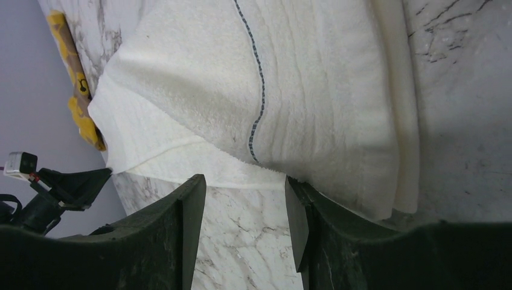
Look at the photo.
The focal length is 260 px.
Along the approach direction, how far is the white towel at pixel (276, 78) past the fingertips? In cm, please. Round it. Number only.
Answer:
3
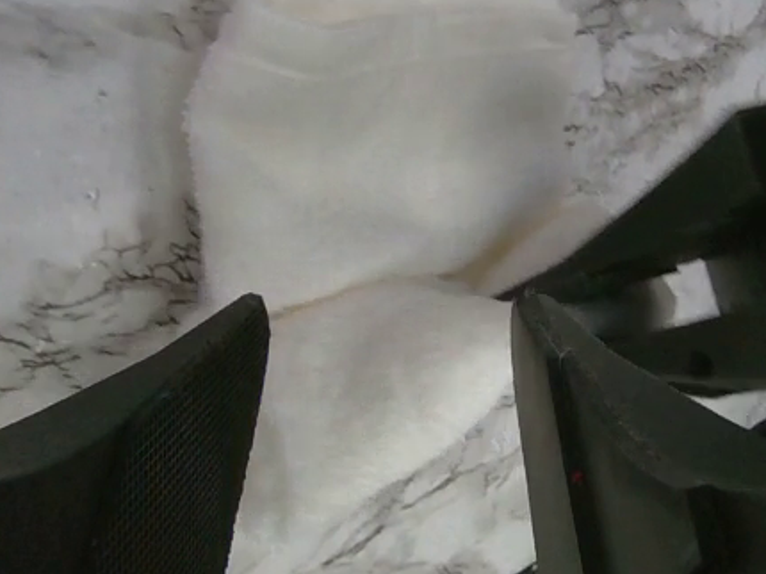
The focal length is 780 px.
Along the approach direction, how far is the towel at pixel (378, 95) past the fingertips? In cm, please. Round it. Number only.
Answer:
10
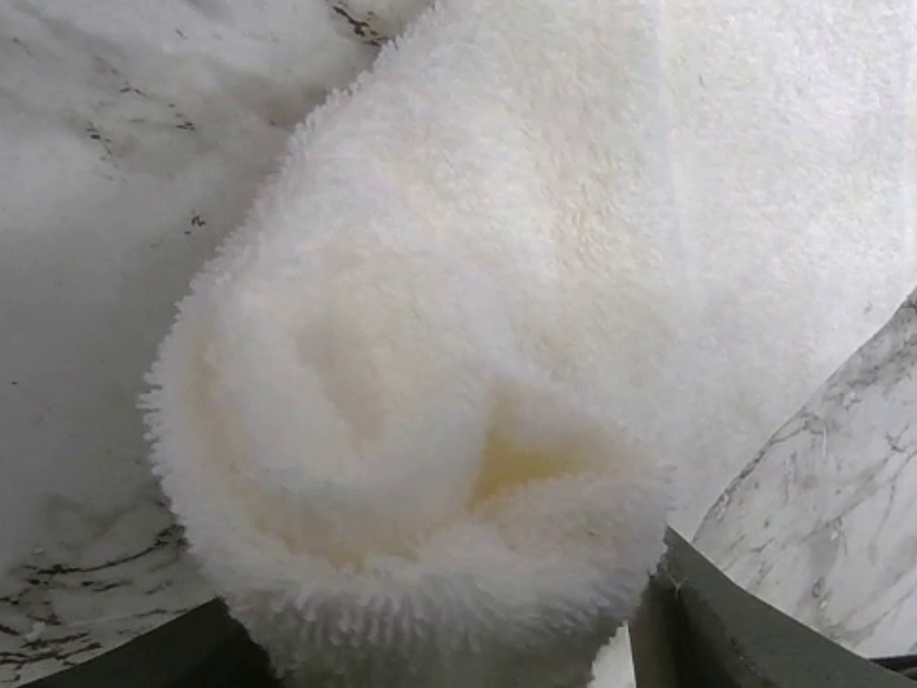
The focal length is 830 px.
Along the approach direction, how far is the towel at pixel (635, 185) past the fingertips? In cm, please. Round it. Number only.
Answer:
5
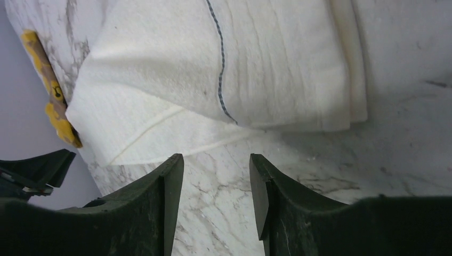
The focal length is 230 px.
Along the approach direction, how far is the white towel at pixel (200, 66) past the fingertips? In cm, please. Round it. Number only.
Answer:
6
